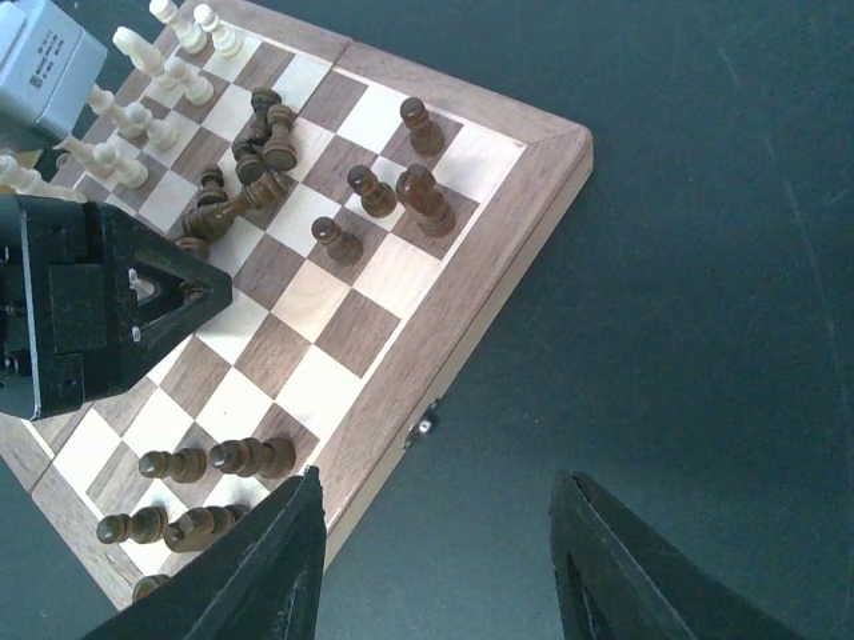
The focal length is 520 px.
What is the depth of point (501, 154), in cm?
23.1
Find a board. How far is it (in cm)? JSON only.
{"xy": [327, 354], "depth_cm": 23.0}
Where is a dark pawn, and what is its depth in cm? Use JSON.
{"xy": [378, 194], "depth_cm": 22.9}
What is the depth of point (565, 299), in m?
0.23
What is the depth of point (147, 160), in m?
0.30
